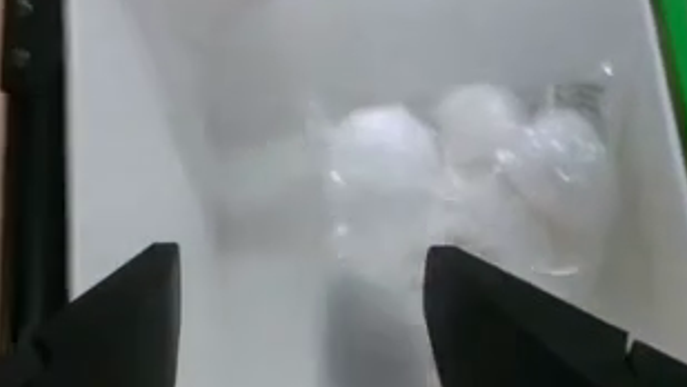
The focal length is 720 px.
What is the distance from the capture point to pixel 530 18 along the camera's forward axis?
23.0 cm

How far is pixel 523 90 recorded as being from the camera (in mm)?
227

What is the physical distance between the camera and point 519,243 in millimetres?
197

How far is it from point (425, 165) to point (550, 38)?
0.06 metres

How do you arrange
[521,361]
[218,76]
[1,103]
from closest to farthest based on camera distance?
[521,361]
[218,76]
[1,103]

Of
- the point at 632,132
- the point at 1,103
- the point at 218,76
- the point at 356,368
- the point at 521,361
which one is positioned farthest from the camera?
the point at 1,103

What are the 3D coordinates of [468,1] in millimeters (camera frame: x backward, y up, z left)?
(-236, 62, -39)

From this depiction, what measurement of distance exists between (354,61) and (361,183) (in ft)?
0.19

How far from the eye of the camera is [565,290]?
19.8 centimetres

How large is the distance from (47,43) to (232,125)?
0.07 metres

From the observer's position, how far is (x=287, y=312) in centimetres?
23.4

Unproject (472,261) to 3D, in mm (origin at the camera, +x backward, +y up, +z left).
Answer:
(-101, -9, -17)

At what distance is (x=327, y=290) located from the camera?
0.23 metres

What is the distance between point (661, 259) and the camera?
0.18 metres

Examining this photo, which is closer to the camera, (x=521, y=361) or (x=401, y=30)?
(x=521, y=361)

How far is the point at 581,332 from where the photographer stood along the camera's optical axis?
0.264 feet

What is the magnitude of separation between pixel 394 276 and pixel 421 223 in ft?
0.06

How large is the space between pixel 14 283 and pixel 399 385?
13.2cm

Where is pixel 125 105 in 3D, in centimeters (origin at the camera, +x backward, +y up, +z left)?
(-19.6, 2.5, 6.1)

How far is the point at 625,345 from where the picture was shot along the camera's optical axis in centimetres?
7.9

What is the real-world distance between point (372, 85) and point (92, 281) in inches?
4.52

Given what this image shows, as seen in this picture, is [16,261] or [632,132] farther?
[16,261]
